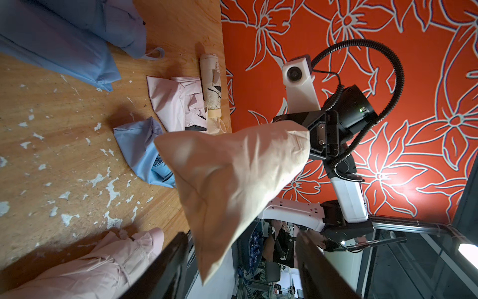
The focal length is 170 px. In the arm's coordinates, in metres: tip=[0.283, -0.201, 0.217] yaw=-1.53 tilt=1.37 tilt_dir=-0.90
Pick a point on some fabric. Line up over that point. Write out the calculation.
Fabric: at (135, 135)
Where the gripper would land: (14, 217)
Offset right in the picture: about 0.082 m
Offset up in the picture: about 0.082 m
Picture right, in the arm's axes = (cos(yaw), sin(yaw)) = (cos(-1.53), sin(-1.53)) = (0.041, -0.999)
Picture up, in the arm's axes = (-sin(yaw), cos(yaw)) = (0.999, 0.041)
Move = offset right * picture right + offset up * picture up = 0.082 * (0.041, -0.999) + 0.082 * (0.999, 0.041) = (0.085, -0.079) m
Target = tip + move = (0.283, -0.201) + (0.085, -0.079) = (0.368, -0.280) m
Distance to move = sqrt(0.085^2 + (-0.079)^2) = 0.116 m
Lined up before moving (within 0.02 m)? 0.116 >= 0.02, so no
